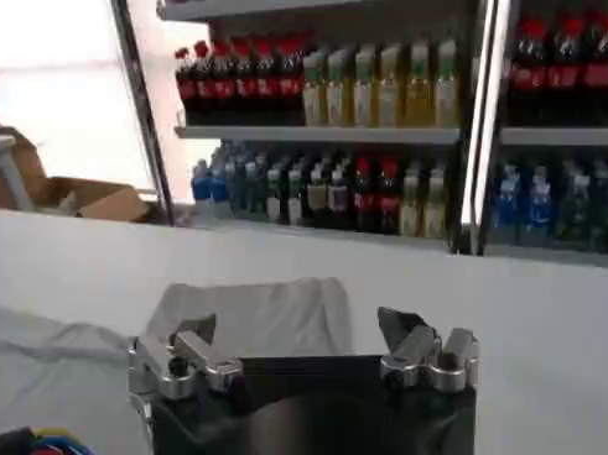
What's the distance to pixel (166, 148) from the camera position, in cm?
222.8
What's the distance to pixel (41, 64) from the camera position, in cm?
227.1
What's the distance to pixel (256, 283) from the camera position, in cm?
41.3
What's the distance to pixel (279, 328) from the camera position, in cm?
35.2
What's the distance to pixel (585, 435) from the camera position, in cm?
25.0
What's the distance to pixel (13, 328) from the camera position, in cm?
37.6
